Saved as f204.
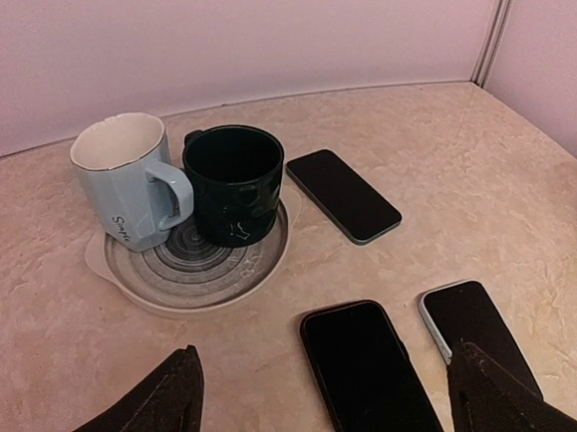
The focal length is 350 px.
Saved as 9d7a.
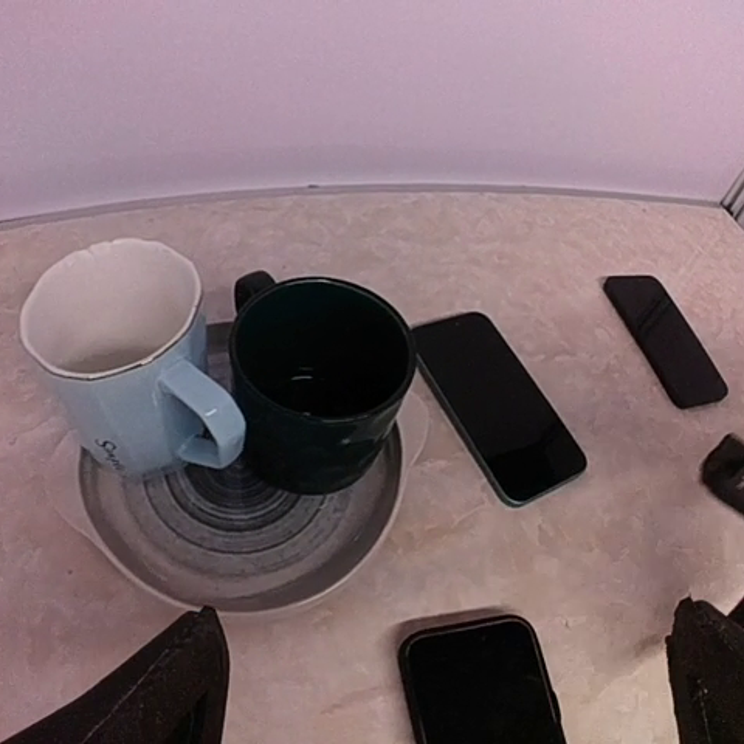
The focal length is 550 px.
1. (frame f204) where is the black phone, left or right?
Right.
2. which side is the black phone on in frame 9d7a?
Right.
